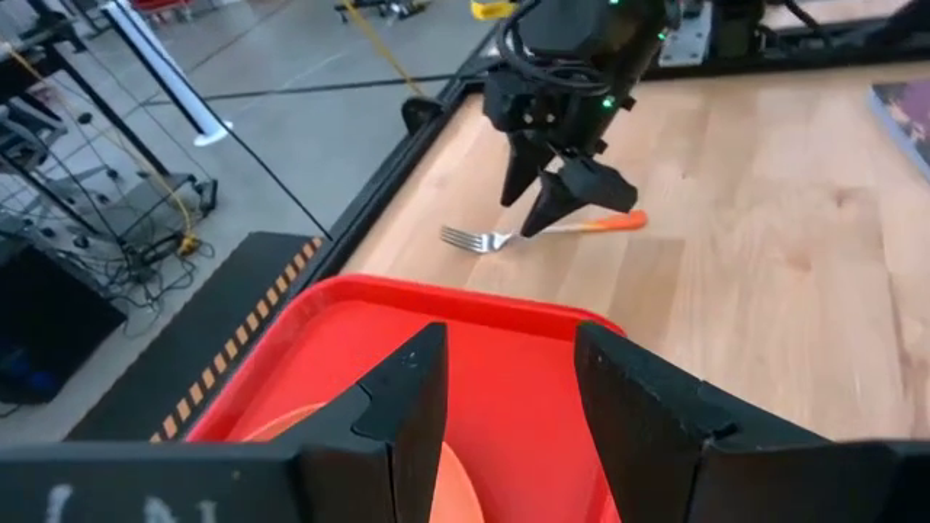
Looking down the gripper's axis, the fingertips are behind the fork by 390 millimeters.
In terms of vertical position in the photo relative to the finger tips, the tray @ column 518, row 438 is further down.
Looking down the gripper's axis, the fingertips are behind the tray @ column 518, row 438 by 190 millimeters.
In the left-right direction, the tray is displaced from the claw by 26 millimeters right.
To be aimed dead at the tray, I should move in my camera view down.
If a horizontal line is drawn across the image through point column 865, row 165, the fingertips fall below it.
